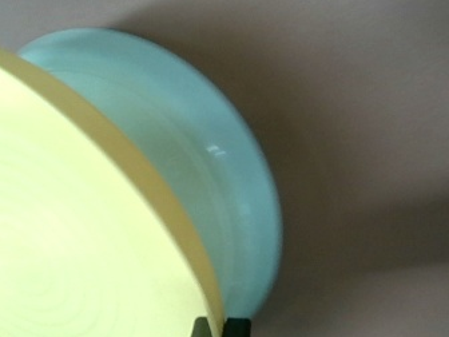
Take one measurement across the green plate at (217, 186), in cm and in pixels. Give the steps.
Physical span: about 13.8 cm
Opposite edges: (87, 28), (277, 272)
Span in pixels = sqrt((277 - 87)^2 + (272 - 28)^2) = 309 px
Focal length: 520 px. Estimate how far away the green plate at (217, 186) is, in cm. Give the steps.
Depth = focal length * physical span / span in pixels = 520 * 13.8 / 309 = 23.2 cm
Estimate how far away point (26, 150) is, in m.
0.167
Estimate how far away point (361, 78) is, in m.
0.197
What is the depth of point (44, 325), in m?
0.205
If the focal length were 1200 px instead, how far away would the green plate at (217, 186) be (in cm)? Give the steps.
Depth = focal length * physical span / span in pixels = 1200 * 13.8 / 309 = 53.6 cm
